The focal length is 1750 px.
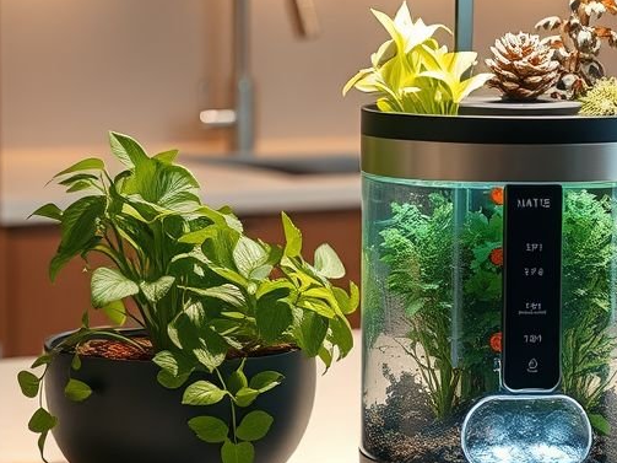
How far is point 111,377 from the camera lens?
47.4 inches

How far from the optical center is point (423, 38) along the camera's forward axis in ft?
3.96

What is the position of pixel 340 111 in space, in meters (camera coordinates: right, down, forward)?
(0.07, -0.28, 4.11)

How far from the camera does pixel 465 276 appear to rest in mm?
1142

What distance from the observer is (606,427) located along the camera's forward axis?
1.16 m

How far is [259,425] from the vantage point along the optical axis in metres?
1.21

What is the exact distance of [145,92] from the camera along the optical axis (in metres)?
3.95

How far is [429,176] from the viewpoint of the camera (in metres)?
1.15

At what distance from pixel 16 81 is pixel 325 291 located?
272 cm

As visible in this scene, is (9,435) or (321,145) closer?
(9,435)

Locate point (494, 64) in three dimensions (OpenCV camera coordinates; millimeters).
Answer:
(130, -117, 1223)

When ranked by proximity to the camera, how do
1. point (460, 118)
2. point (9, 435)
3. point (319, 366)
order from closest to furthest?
1. point (460, 118)
2. point (9, 435)
3. point (319, 366)

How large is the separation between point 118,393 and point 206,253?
0.37 ft

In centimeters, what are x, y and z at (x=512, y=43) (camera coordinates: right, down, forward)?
(14, -13, 122)

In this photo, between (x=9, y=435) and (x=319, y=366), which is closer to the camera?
(x=9, y=435)

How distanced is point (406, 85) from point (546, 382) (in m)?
0.23

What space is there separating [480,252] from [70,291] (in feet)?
6.82

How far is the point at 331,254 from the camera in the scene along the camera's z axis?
4.08 feet

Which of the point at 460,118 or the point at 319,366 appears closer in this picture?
the point at 460,118

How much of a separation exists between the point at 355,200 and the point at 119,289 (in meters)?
2.13

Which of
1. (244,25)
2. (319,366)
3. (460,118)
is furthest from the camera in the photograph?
(244,25)

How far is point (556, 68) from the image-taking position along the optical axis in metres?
1.22

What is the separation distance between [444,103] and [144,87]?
9.15ft
